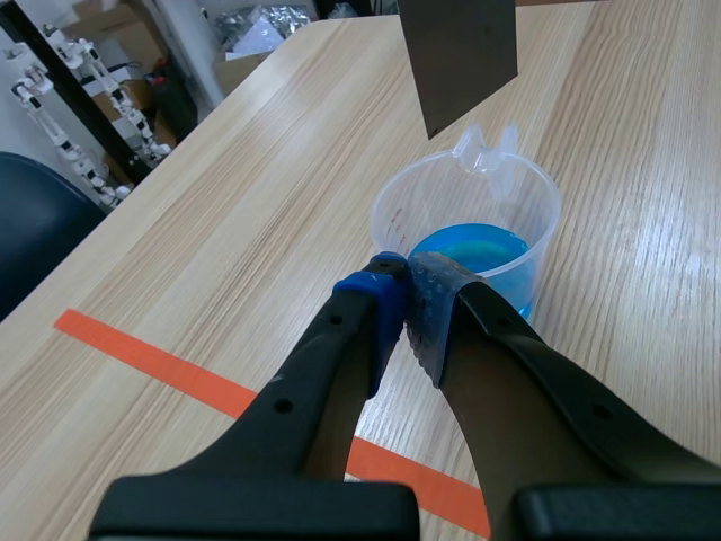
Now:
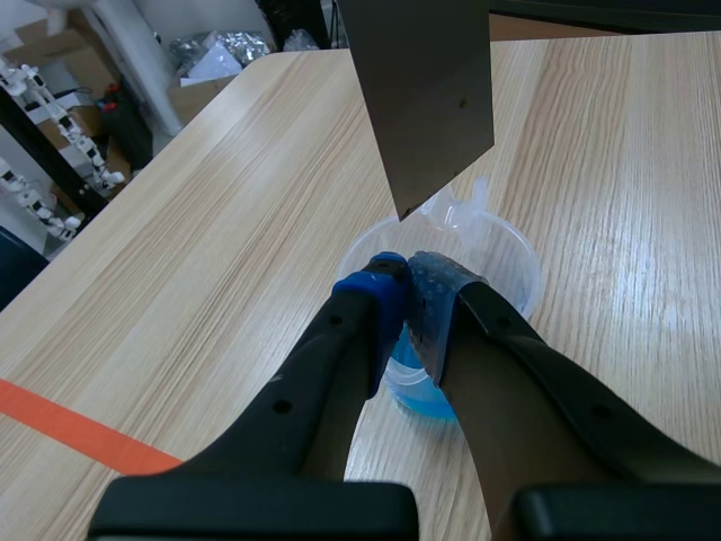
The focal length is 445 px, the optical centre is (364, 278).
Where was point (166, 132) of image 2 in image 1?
[210, 106]
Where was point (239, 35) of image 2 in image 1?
[283, 9]
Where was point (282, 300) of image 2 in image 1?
[320, 246]
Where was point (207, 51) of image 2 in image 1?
[252, 25]
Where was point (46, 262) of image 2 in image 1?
[103, 215]
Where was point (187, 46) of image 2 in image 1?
[232, 21]
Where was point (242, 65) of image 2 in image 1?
[285, 38]
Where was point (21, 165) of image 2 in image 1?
[78, 135]
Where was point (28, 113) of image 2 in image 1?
[84, 86]
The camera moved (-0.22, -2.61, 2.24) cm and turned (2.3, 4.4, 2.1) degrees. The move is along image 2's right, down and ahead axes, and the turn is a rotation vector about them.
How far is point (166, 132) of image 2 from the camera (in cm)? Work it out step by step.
Same point in image 1: (210, 106)
Lens distortion: small
With the camera's turn undone = (210, 106) rotated by (-2.3, -4.4, -2.1) degrees = (167, 128)
Parallax in y = 128 − 132 = -4 px, too small to triangulate
Depth by eye ≈ 220.6 cm
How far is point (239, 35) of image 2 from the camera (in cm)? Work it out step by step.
Same point in image 1: (283, 9)
Lens distortion: small
With the camera's turn undone = (283, 9) rotated by (-2.3, -4.4, -2.1) degrees = (240, 32)
Parallax in y = 32 − 35 = -3 px, too small to triangulate
Depth by eye ≈ 213.5 cm
